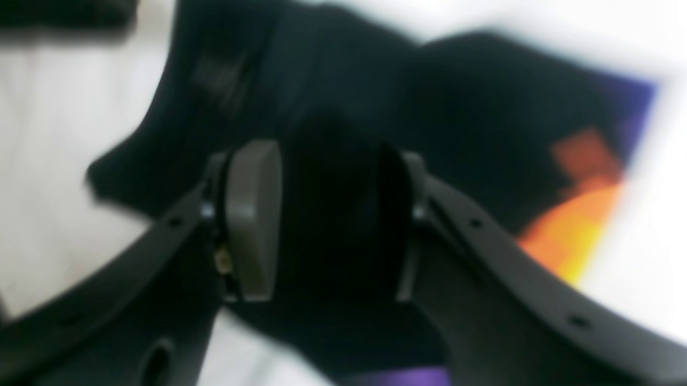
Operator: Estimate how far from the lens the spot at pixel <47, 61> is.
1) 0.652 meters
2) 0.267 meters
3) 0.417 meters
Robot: 2
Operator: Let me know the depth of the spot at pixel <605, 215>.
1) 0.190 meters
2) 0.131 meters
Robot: 1
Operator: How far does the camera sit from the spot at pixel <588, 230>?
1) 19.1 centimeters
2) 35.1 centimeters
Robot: 1
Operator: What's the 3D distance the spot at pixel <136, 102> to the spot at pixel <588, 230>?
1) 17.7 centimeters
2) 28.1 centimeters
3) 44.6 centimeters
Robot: 2
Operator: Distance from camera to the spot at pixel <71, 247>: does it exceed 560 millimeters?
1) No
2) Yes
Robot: 1
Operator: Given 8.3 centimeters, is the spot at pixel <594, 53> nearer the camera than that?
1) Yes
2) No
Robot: 2
